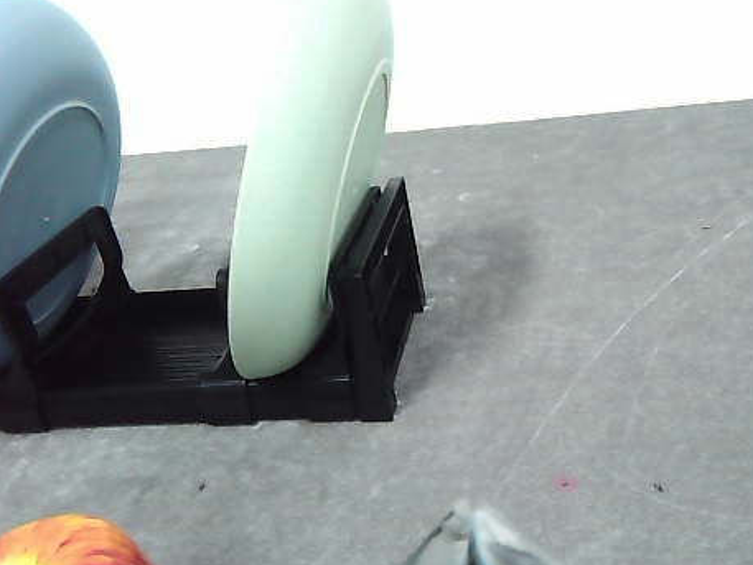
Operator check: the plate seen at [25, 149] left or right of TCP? Left, judging by the image.
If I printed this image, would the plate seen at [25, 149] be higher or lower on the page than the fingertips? In the image, the plate seen at [25, 149] appears higher than the fingertips.
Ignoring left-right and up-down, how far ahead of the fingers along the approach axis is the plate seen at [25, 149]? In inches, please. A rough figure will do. Still 9 inches.
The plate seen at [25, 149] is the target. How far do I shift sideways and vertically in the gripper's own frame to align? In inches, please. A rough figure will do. You'd move 8 inches left and 2 inches up.
